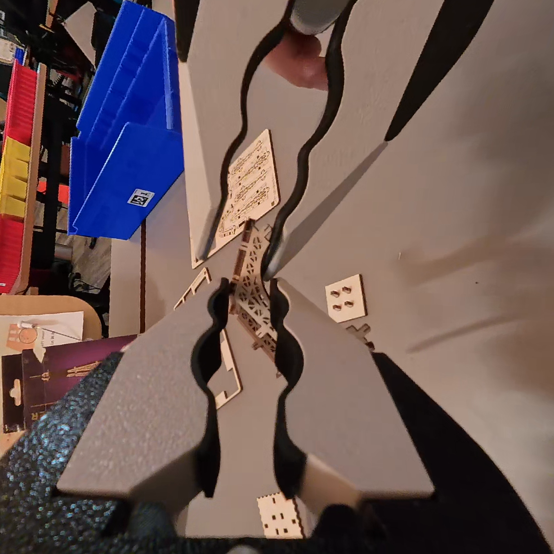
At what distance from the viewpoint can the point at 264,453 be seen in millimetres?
314

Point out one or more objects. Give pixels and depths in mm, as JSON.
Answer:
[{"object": "blue bin", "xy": [128, 151], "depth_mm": 469}, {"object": "grey table", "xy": [516, 216], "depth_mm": 215}, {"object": "punched wooden sheet", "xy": [251, 183], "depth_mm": 401}]

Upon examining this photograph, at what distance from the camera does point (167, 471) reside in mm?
61

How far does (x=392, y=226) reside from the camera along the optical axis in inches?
10.58

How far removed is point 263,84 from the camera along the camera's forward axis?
0.420 m

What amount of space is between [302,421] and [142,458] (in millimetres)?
33

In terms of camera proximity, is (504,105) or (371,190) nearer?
(504,105)

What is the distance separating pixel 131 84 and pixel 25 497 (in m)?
0.685

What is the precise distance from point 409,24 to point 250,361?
28.9 cm

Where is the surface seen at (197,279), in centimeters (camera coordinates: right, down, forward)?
(-10.3, 0.6, 45.1)

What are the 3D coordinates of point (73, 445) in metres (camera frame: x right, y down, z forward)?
(-0.040, 0.033, 0.064)

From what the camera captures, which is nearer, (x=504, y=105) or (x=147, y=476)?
(x=147, y=476)

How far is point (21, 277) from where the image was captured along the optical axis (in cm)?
152.1

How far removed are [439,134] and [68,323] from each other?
17.62 inches

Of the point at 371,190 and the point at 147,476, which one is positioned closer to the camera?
the point at 147,476

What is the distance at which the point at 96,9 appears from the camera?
2885mm

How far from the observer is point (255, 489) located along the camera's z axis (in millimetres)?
314

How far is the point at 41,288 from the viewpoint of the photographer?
5.562 feet
